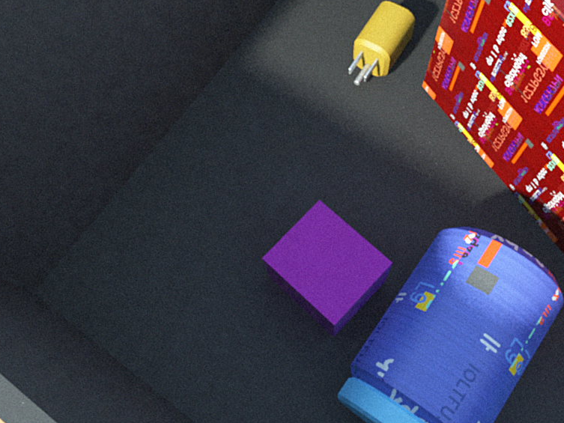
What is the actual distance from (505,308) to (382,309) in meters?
0.099

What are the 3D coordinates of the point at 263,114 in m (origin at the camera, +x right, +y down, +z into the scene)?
(-0.014, -0.074, 0.464)

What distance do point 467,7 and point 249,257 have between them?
0.213 meters

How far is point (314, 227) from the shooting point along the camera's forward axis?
0.377 meters

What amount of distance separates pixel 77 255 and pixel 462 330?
27.0 cm

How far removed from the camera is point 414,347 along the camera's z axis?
32.4 centimetres

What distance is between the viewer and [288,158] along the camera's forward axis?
451 mm

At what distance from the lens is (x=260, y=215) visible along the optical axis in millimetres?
438

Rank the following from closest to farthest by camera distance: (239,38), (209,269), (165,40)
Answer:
(165,40) → (209,269) → (239,38)

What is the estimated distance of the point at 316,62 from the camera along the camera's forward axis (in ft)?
1.562

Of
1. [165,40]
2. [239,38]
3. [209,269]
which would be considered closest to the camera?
[165,40]

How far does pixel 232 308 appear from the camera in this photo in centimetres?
41.7

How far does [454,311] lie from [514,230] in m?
0.123

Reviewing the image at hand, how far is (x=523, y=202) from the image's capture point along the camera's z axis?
0.423 meters

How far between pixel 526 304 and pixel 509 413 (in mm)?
94

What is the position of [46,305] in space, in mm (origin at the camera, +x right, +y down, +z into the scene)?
(-160, 64, 413)

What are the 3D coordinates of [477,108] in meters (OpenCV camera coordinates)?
(0.130, -0.069, 0.407)

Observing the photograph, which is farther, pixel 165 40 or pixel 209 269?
pixel 209 269

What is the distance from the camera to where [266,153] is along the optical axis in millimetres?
453

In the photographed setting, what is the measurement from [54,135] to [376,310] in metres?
0.231

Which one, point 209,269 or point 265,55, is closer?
point 209,269

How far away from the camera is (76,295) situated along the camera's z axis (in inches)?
16.83
